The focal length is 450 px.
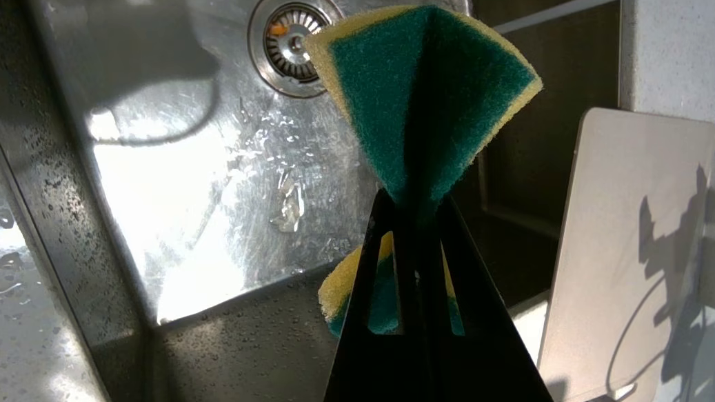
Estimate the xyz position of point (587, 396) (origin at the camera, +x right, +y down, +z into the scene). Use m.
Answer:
(0.265, 0.226, 0.498)

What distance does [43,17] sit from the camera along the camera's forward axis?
0.393 m

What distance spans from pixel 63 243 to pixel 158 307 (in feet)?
0.686

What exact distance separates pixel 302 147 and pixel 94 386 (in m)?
0.329

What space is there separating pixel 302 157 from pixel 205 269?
6.45 inches

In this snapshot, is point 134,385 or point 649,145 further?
point 649,145

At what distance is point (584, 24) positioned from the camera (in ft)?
1.516

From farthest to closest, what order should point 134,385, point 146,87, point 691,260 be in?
point 691,260
point 146,87
point 134,385

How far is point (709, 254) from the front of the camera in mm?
560

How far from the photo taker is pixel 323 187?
544mm

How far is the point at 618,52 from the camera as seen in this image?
44.1 cm

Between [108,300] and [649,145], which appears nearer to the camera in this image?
[108,300]

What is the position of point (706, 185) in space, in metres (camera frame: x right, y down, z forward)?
(0.422, -0.019, 0.524)

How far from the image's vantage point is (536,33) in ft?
1.677

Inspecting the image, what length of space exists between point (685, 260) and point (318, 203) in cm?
46.0

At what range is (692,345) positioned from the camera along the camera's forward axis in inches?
23.66

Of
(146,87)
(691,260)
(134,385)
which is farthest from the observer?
(691,260)

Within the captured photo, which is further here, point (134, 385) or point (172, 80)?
point (172, 80)

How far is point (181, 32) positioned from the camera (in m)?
0.446

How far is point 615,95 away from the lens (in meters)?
0.453

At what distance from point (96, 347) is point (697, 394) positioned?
0.793 m

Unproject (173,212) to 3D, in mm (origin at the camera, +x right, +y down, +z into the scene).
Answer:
(-189, 12, 468)

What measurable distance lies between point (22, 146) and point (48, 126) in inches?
3.52
